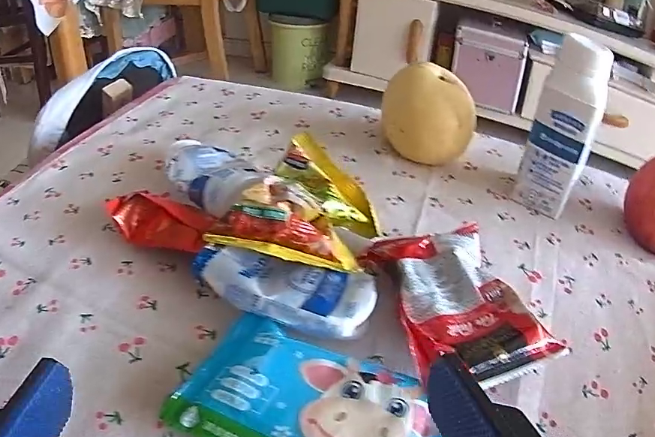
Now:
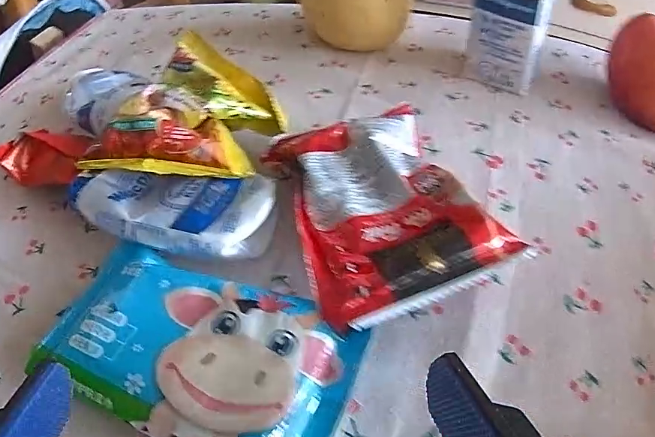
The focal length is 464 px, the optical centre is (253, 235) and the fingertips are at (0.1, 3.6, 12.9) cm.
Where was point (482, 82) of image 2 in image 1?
[525, 205]
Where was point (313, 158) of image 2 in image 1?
[409, 263]
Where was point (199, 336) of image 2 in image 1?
[331, 398]
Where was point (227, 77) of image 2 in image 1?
[334, 180]
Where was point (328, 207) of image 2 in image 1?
[421, 305]
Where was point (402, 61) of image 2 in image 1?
[460, 178]
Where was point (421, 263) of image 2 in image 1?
[493, 355]
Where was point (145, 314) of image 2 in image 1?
[285, 378]
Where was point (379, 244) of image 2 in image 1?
[458, 338]
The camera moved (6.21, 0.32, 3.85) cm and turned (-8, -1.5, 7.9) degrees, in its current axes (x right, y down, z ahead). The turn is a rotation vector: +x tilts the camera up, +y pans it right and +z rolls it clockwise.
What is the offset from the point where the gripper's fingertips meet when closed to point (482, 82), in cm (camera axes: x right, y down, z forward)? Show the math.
Same point in image 1: (525, 205)
Lens distortion: too large to triangulate
Depth by eye ~ 26.3 cm
Right of the camera ~ 14.9 cm
Down from the camera ~ -9.9 cm
Offset = (right, down, depth) - fingertips = (14.9, -9.9, 26.3) - (0.1, 3.6, 12.9) = (14.8, -13.5, 13.4) cm
Is that point where the fingertips would close? no
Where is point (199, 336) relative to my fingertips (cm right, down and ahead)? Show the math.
Same point in image 1: (331, 398)
Lens distortion: small
Without the rotation = (331, 398) rotated by (8, 1.5, -7.9) degrees = (357, 317)
Disparity in x = 357 - 199 = 158 px
Pixels from centre = 357 - 253 = 104 px
Depth = (focal length * move right - pixels from centre * move ahead) / disparity = (464 * 6.21 - 104 * 3.85) / 158 = (2881.44 - 400.4) / 158 = 2481.04 / 158 = 15.7 cm
Right of the camera = (x - centre x) * depth / focal length = (199 - 253) * 15.7 / 464 = -1.8 cm
Down from the camera = (y - centre y) * depth / focal length = (336 - 235) * 15.7 / 464 = 3.4 cm
Offset = (right, down, depth) - fingertips = (-1.8, 3.4, 15.7) - (0.1, 3.6, 12.9) = (-1.9, -0.2, 2.8) cm
Is that point where the fingertips would close? no
